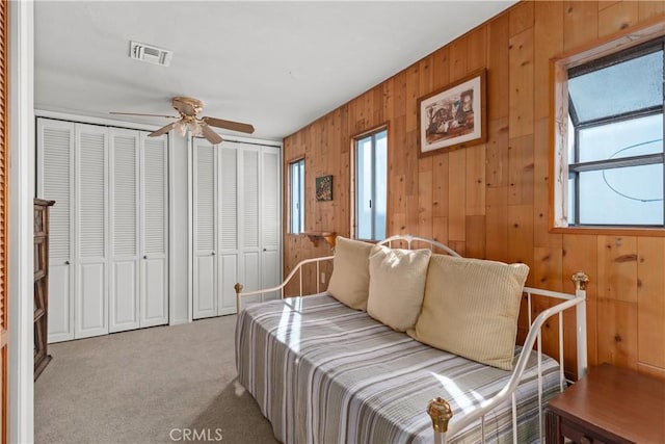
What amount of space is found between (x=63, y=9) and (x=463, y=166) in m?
2.45

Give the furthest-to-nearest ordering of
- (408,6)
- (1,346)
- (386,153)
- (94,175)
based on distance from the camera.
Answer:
1. (94,175)
2. (386,153)
3. (408,6)
4. (1,346)

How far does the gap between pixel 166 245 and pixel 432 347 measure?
339cm

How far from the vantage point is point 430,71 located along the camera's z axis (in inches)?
92.6

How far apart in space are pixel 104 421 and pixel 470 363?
2176mm

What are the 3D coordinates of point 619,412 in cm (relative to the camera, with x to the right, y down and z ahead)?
(95, 63, 111)

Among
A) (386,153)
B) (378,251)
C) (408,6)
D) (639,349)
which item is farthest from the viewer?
(386,153)

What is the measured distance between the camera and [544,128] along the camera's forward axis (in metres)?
1.70

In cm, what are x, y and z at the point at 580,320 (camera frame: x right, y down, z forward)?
(111, 44, 151)

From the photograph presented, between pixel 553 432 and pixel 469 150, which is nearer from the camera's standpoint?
pixel 553 432

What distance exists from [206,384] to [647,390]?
253 centimetres

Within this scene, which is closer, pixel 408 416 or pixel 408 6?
pixel 408 416

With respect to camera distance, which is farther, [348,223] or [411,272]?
[348,223]

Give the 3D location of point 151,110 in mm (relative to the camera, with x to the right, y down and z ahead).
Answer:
(-1864, -1143, 3449)

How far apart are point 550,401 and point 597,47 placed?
1535 millimetres

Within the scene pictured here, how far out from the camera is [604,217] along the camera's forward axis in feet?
5.58

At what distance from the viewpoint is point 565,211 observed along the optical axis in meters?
1.71

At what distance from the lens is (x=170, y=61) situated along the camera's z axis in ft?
7.89

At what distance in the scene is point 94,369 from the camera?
2777mm

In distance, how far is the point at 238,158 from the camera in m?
4.41

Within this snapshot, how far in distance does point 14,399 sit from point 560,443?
1806 mm

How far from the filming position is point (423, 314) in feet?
6.07

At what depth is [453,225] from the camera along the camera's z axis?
7.24 feet
